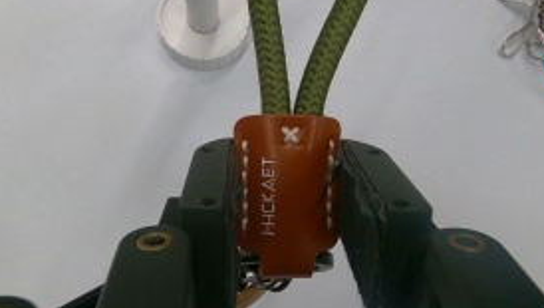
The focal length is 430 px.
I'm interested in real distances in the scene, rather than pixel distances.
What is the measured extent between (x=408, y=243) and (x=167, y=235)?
41 millimetres

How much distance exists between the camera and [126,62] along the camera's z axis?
281 mm

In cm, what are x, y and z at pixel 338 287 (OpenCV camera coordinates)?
(4.1, 8.3, 26.4)

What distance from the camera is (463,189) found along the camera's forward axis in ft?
0.946

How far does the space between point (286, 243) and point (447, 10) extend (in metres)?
0.284

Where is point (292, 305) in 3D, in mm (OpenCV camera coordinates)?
(13, 92, 259)

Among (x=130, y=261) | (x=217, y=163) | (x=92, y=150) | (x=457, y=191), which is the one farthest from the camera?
(x=457, y=191)

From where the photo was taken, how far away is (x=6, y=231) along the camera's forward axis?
249 mm

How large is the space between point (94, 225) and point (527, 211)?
28.1 cm

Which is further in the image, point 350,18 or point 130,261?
point 350,18

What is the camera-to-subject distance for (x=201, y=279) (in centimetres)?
7.5

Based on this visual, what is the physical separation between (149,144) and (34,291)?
0.110 meters

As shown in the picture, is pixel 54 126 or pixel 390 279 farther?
pixel 54 126

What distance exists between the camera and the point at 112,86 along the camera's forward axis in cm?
27.6

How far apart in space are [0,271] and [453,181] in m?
0.288

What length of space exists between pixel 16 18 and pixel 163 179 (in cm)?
14.3

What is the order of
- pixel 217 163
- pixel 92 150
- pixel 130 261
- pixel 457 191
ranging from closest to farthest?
pixel 130 261
pixel 217 163
pixel 92 150
pixel 457 191

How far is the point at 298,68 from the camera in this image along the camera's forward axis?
294mm

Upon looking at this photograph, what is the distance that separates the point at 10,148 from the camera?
0.260 m

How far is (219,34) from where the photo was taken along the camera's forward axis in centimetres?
28.1

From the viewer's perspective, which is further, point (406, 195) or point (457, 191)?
point (457, 191)

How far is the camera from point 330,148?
0.304ft

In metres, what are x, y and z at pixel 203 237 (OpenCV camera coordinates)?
(-0.012, 0.014, 0.073)
